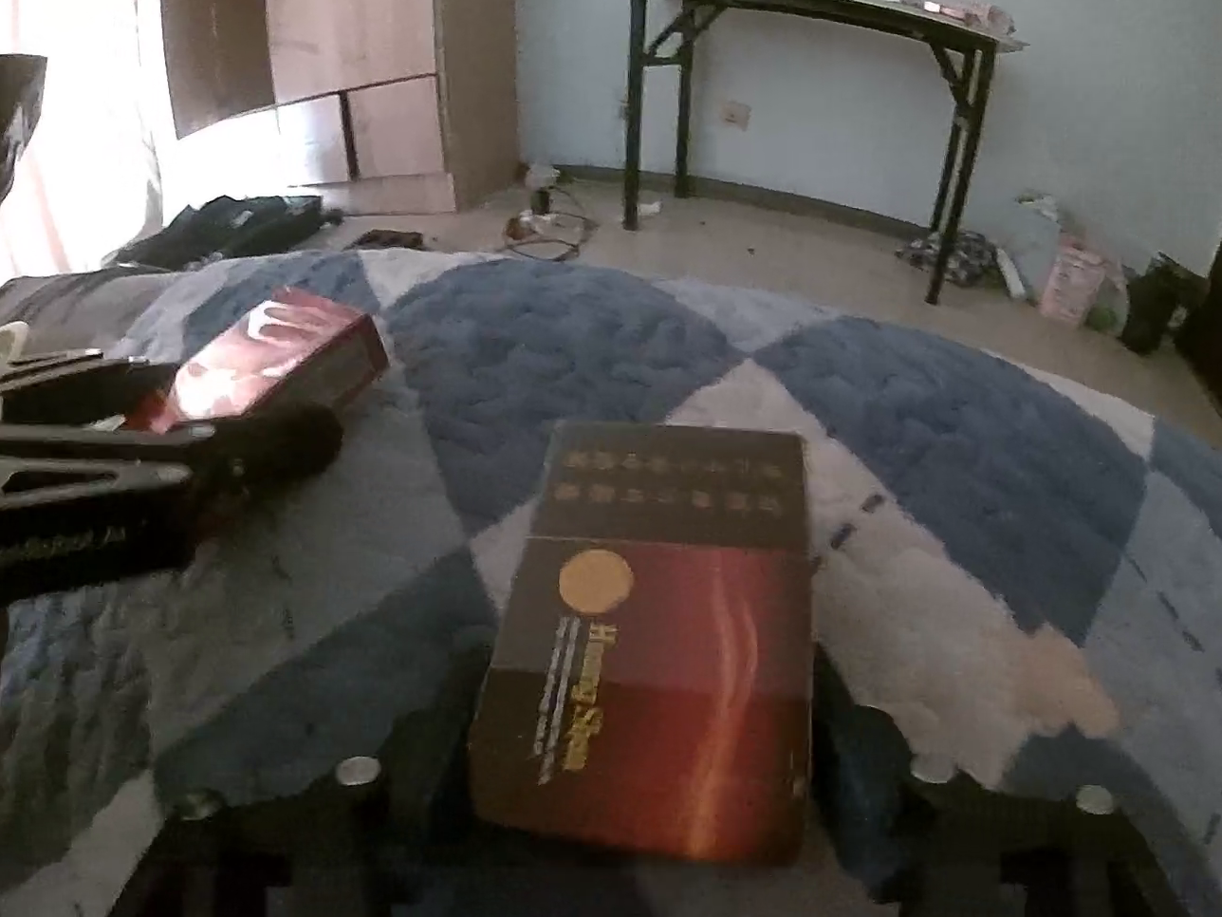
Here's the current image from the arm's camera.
> the dark brown-and-red box seen at (x=656, y=656) broader than 100mm
no
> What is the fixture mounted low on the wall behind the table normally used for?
It is normally used for connecting electrical devices to a power supply.
> Identify the one closer to the camera: the red box seen at (x=276, y=362) or the dark brown-and-red box seen at (x=656, y=656).
dark brown-and-red box
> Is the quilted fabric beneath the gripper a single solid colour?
No, the fabric has a pattern of differently coloured shapes.
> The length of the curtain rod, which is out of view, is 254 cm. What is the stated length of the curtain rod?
The stated length of the curtain rod is 254 cm.
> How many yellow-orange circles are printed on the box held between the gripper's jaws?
One circle
